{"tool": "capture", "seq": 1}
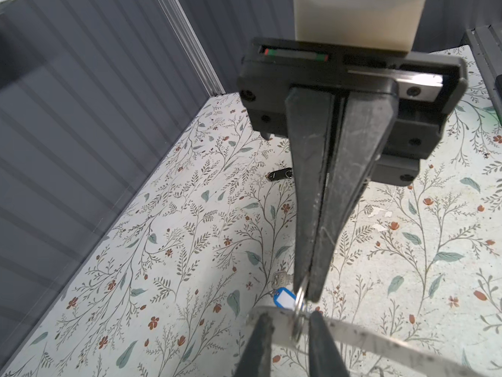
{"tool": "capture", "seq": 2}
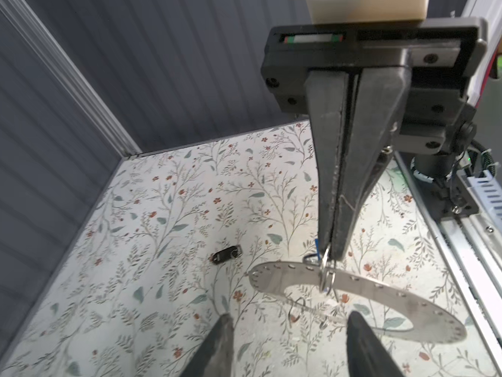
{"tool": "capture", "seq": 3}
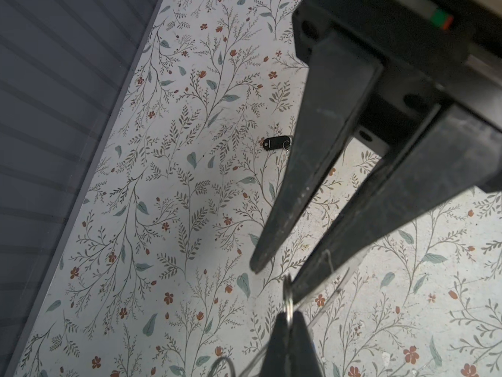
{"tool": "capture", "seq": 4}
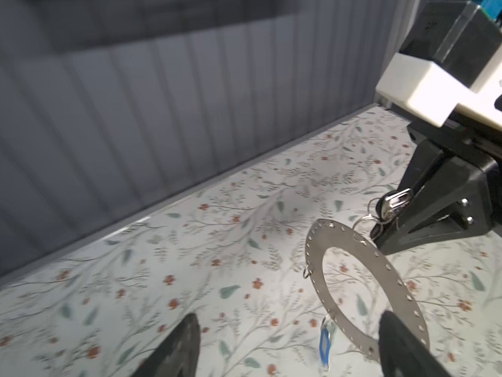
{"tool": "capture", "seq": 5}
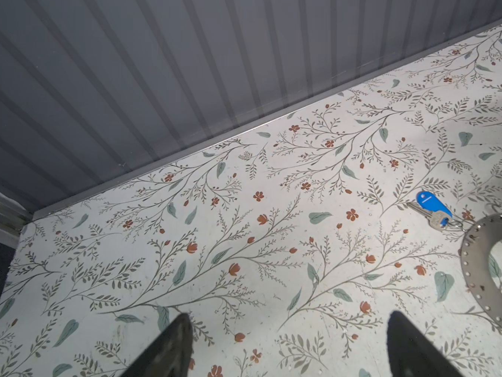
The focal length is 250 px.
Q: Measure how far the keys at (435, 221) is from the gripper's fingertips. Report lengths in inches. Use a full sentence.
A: Right now, the keys at (435, 221) are 11.7 inches from the gripper tips.
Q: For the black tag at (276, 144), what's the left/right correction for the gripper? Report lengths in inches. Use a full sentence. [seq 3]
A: I need to move sideways to line up with the black tag at (276, 144), and the move is 0.6 inches left.
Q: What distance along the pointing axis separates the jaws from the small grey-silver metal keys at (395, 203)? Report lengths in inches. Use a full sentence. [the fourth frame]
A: Only counting the approach direction, the small grey-silver metal keys at (395, 203) are forward of the fingertip plane by 3.5 inches.
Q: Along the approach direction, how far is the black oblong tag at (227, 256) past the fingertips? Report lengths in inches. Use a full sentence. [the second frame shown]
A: The along-axis distance from the fingertips to the black oblong tag at (227, 256) works out to 11.1 inches.
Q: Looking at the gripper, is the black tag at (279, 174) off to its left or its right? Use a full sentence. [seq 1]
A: Horizontally, the black tag at (279, 174) is offset from the gripper to the left.
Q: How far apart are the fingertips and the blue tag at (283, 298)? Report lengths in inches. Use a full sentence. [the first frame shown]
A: The blue tag at (283, 298) lies roughly 9.2 inches from the fingertips.
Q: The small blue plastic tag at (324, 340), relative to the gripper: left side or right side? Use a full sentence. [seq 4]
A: With the gripper as reference, the small blue plastic tag at (324, 340) sits to the right.
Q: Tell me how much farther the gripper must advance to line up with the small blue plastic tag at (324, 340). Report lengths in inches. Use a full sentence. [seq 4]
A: The forward distance from the fingertips along the approach axis to the small blue plastic tag at (324, 340) is 5.8 inches.
